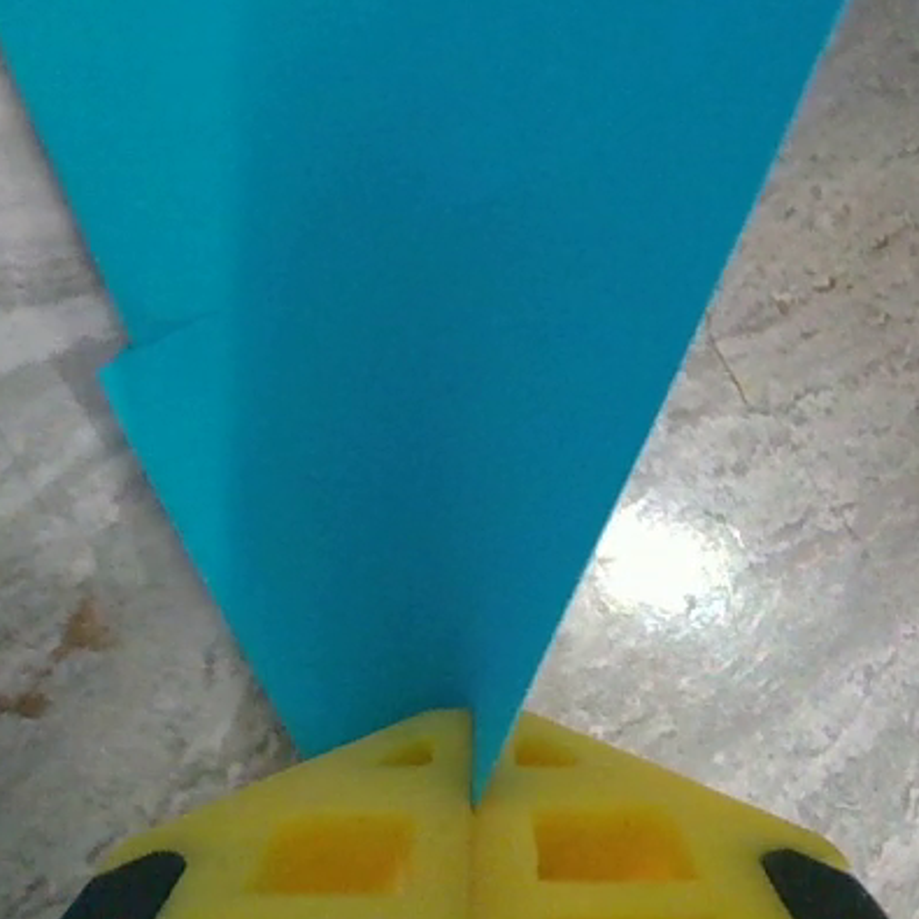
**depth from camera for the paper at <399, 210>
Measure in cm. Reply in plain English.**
The distance between the lens and the paper at <399, 210> is 8.1 cm.

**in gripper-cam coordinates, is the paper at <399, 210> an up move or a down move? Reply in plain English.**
Judging by the wrist camera, the tool tip reaches alignment with the paper at <399, 210> by moving up.

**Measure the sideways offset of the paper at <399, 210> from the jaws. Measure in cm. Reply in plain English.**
The lateral move that lines the hand up with the paper at <399, 210> is 0.6 cm left.

